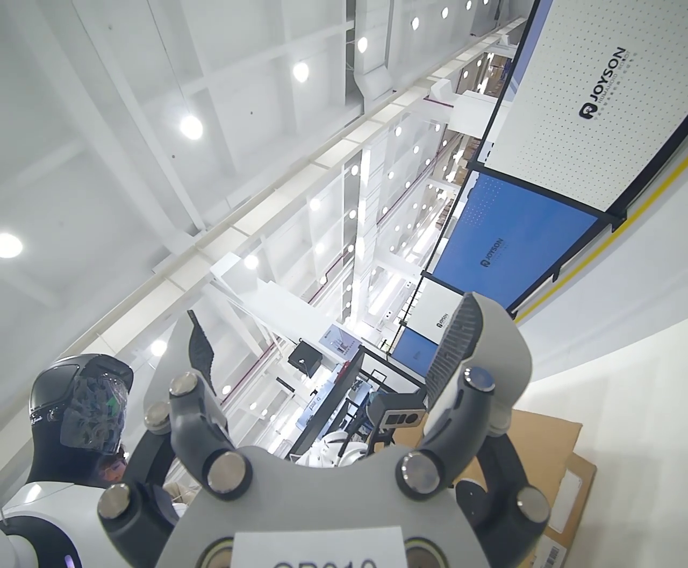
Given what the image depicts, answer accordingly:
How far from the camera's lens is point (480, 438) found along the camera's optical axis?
2.50 inches

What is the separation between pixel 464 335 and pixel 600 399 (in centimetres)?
49.3

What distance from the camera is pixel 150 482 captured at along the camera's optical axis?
6.7 cm

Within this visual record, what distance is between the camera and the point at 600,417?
35.3 cm

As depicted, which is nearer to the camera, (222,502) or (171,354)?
(222,502)

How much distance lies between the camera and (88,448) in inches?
16.53

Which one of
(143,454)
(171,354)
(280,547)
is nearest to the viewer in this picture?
(280,547)

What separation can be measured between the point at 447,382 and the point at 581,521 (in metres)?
0.426

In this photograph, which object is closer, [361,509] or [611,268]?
[361,509]

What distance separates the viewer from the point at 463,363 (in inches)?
2.93

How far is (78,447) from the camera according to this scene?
40.8 centimetres

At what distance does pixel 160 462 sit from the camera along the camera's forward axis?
72 millimetres

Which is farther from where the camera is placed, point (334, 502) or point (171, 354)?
point (171, 354)

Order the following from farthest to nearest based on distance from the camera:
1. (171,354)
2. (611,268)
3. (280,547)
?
1. (611,268)
2. (171,354)
3. (280,547)

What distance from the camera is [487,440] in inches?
3.03

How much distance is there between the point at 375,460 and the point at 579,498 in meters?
0.436

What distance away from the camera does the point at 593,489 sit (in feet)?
0.968

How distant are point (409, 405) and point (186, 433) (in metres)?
0.323

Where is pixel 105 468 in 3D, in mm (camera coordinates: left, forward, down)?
(414, 439, 334)

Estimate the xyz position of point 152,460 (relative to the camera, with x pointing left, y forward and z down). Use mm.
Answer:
(51, 70, 50)

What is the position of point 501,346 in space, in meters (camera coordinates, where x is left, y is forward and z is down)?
(-0.048, 0.076, 0.019)

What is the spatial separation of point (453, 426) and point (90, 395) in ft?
2.078
